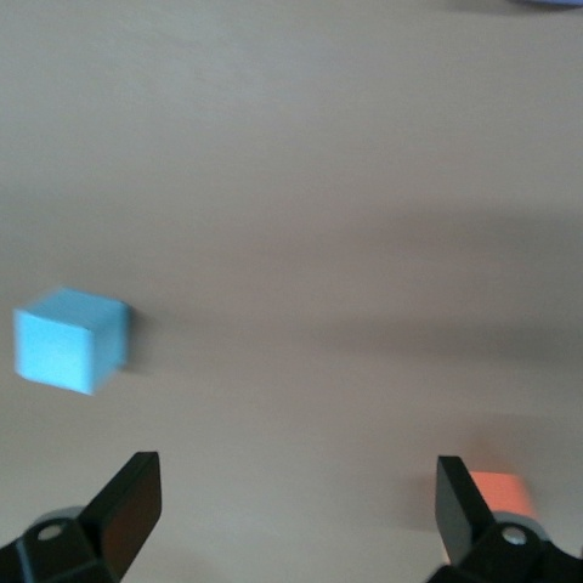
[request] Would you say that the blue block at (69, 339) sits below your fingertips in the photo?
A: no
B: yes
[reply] A
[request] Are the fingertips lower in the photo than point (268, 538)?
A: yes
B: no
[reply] B
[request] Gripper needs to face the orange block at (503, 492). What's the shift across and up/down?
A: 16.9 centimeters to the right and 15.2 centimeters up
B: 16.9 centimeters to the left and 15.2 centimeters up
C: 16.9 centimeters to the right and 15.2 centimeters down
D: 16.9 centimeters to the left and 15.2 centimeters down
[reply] C
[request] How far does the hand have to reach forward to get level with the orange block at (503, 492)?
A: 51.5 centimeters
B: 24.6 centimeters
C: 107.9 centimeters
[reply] B
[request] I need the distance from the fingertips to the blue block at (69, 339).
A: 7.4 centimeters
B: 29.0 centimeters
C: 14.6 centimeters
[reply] B
